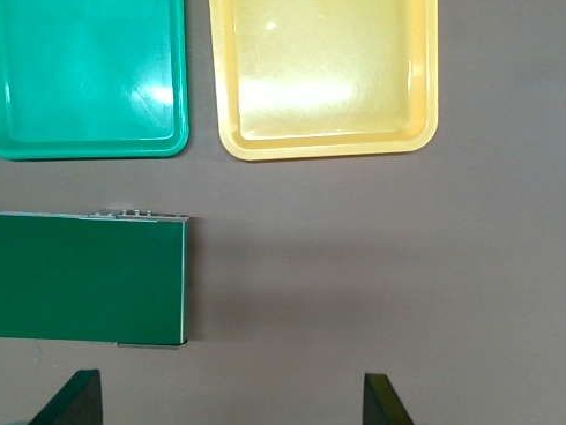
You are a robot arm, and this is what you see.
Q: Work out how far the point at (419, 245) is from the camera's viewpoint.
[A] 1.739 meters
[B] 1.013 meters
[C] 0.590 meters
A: C
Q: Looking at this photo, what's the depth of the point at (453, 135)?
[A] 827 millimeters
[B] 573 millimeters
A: B
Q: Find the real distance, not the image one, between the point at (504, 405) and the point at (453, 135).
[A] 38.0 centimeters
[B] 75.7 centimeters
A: A
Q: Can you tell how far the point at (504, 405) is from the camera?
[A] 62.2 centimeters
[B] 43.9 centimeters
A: A
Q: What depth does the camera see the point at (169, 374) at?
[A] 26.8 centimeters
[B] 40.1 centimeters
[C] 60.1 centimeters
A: C
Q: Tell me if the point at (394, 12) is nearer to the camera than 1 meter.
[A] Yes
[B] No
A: A
